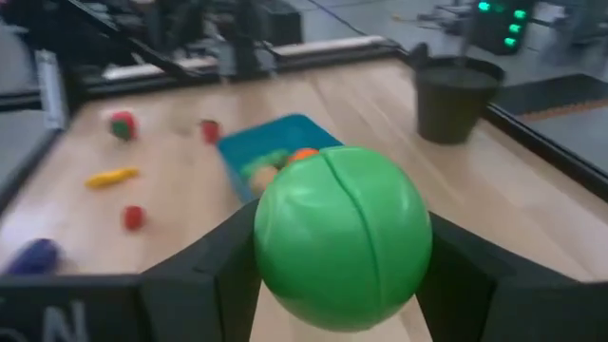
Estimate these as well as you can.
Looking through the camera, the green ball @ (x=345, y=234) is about 7.0 centimeters away.
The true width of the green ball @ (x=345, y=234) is 4.5 centimeters.
